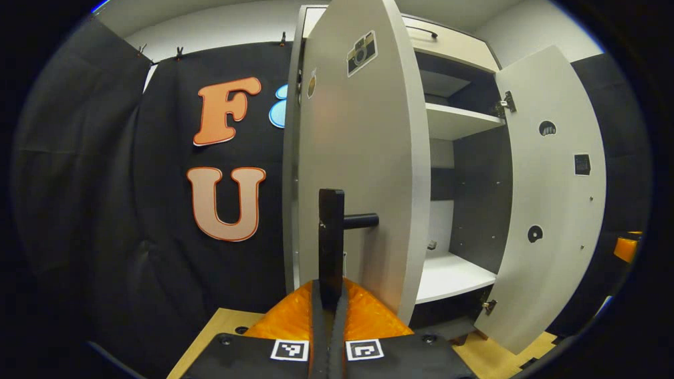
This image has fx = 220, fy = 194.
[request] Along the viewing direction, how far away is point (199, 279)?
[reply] about 76.2 cm
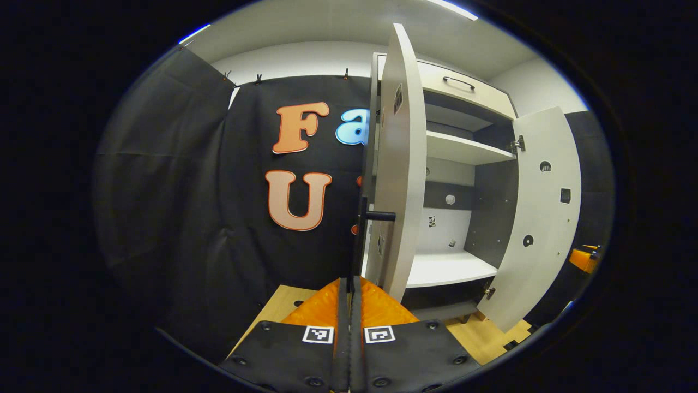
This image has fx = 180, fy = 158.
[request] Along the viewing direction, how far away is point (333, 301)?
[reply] about 9.9 cm
